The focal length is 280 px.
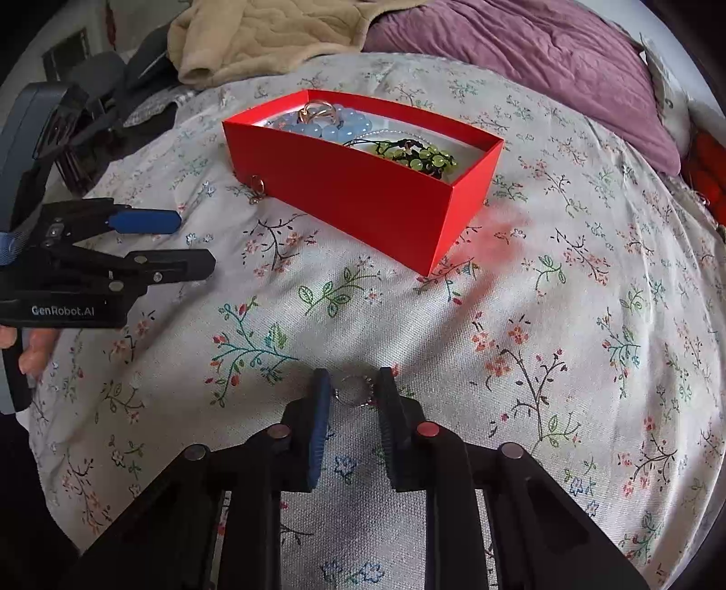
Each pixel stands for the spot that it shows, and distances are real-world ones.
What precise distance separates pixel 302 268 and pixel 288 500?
0.375 feet

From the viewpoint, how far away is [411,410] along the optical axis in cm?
9.0

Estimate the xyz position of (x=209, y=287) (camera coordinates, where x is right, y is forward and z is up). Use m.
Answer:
(-0.083, 0.144, 0.011)

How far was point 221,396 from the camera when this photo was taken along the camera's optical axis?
0.111 metres

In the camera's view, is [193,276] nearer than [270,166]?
Yes

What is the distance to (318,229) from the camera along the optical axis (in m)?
0.163

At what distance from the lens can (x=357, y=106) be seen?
18.6 cm

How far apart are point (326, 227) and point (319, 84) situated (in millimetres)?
345

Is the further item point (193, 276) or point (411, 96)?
point (411, 96)

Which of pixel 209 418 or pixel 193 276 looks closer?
pixel 209 418

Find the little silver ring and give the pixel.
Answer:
[353, 389]

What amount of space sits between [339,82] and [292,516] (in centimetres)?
48.2

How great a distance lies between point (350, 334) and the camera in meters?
0.129

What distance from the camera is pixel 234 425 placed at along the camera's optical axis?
4.11 inches

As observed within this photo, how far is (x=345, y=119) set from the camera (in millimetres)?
175

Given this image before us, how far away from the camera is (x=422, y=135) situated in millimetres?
163

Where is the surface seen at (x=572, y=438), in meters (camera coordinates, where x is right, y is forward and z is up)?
(0.102, 0.090, -0.062)

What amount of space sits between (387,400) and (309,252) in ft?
0.312
